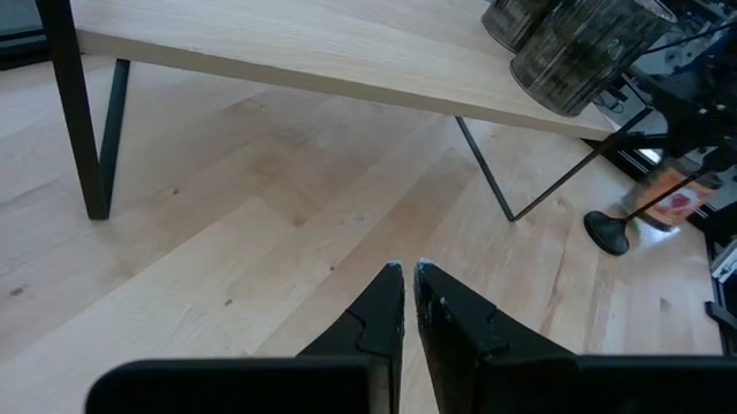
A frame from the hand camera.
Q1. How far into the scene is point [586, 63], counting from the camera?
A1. About 27.4 cm.

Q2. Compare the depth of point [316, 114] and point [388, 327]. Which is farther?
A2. Point [316, 114].

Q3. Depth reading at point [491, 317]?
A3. About 7.0 cm.

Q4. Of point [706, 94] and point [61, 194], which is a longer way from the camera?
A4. Point [706, 94].

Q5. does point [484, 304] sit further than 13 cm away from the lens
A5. Nope.

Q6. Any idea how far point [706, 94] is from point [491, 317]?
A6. About 51.4 cm.

